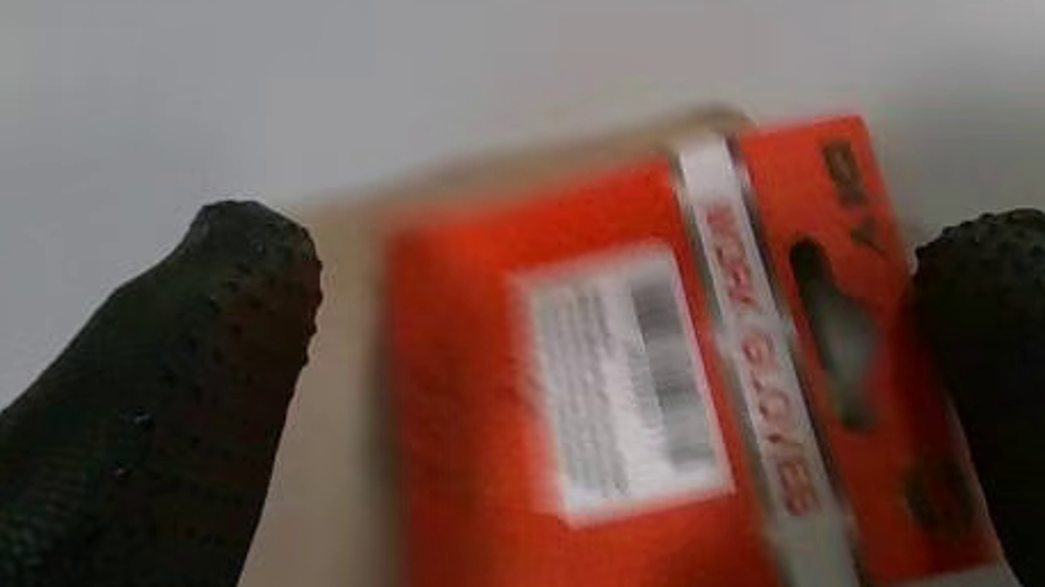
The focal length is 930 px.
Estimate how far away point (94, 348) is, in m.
0.069
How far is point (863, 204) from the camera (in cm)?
10.7
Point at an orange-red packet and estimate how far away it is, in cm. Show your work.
Location: (673, 414)
Edges: (398, 435), (915, 341)
Apparent size = √((915 - 398)² + (435 - 341)²) = 525 px
True size ≈ 6.3 cm
Depth = focal length · true size / apparent size = 930 · 6.3 / 525 = 11.2 cm
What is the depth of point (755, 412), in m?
0.101
